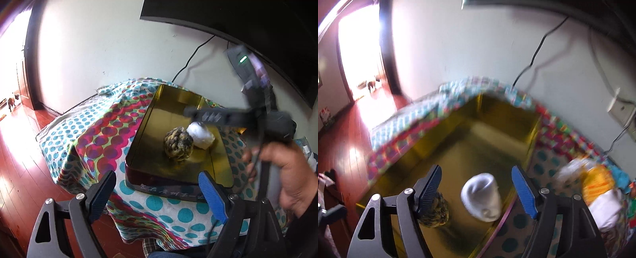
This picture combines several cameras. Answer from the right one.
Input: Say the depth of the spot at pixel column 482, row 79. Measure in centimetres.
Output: I'd estimate 40.6 cm.
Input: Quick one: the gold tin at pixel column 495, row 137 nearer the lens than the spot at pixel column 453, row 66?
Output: Yes.
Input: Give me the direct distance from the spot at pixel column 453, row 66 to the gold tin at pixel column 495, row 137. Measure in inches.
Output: They're about 19.1 in apart.
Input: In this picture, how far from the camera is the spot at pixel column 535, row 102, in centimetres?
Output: That's 32.1 cm.
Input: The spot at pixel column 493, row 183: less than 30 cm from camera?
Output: Yes.
